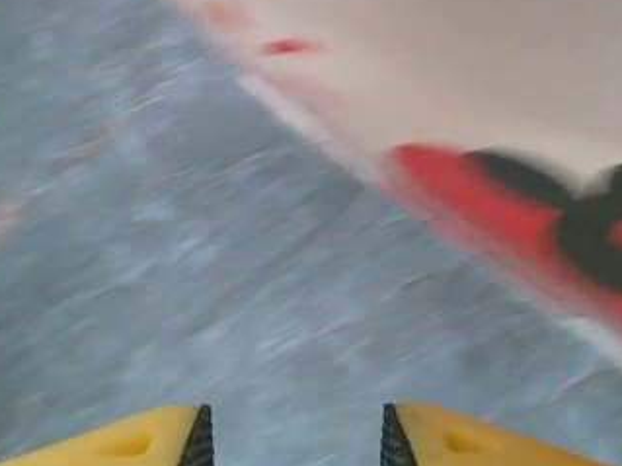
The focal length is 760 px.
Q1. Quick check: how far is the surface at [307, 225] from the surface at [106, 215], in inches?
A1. 3.2 inches

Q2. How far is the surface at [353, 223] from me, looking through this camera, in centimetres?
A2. 28.0 centimetres

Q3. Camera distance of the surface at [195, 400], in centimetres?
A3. 28.1 centimetres

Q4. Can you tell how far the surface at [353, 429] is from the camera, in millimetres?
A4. 268 millimetres

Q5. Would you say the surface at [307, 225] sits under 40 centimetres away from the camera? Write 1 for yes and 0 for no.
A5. 1

